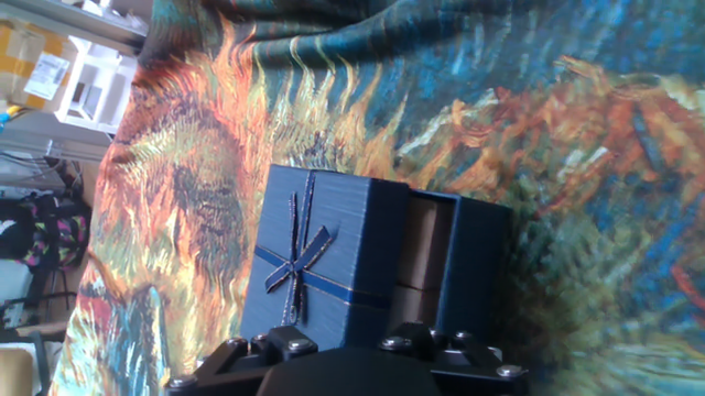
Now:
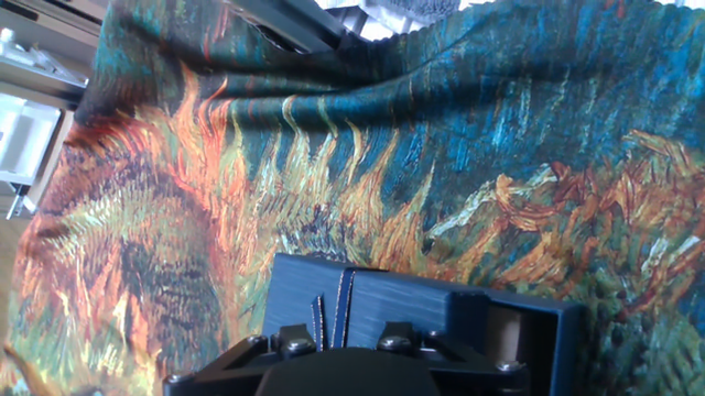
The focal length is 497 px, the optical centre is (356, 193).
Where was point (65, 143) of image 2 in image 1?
[133, 84]
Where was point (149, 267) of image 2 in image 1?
[193, 187]
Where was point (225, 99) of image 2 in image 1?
[251, 43]
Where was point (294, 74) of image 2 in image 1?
[304, 18]
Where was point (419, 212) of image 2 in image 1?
[392, 135]
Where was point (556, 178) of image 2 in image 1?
[497, 101]
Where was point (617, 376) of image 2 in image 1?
[528, 264]
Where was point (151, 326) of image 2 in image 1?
[193, 233]
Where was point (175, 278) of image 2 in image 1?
[212, 195]
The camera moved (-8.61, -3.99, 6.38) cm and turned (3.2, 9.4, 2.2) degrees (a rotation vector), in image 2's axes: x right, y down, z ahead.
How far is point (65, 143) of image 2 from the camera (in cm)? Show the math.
Match in image 1: (133, 84)
Lens distortion: small
Without the rotation = (133, 84) rotated by (-3.2, -9.4, -2.2) degrees = (25, 115)
Disparity in x = 25 - 65 = -40 px
Pixels from centre = 25 - 356 = -331 px
Depth = (focal length × move right - pixels from centre × move ahead) / disparity = (497 × (-8.61) - (-331) × 6.38) / (-40) = (-4279.17 - (-2111.78)) / (-40) = -2167.39 / (-40) = 54.2 cm
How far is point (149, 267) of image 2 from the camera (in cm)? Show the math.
Match in image 1: (193, 187)
Lens distortion: small
Without the rotation = (193, 187) rotated by (-3.2, -9.4, -2.2) degrees = (97, 224)
Disparity in x = 97 - 149 = -52 px
Pixels from centre = 97 - 356 = -259 px
Depth = (focal length × move right - pixels from centre × move ahead) / disparity = (497 × (-8.61) - (-259) × 6.38) / (-52) = (-4279.17 - (-1652.42)) / (-52) = -2626.75 / (-52) = 50.5 cm
